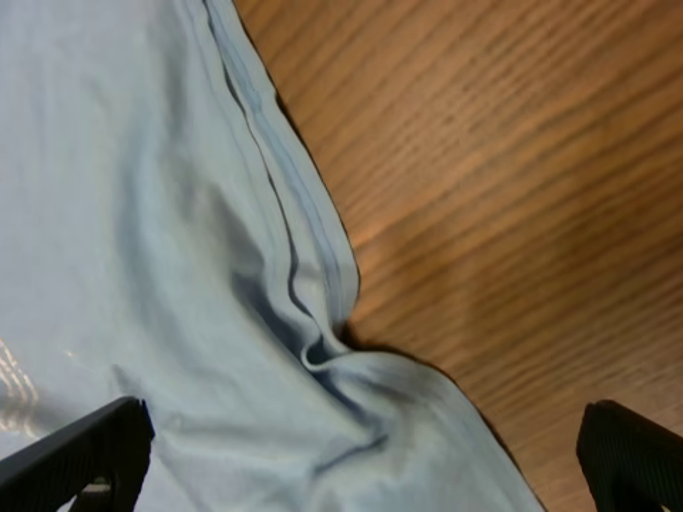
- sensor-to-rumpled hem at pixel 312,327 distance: 218mm
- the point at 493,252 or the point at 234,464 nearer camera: The point at 493,252
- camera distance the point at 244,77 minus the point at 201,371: -37mm
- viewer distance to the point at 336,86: 194mm
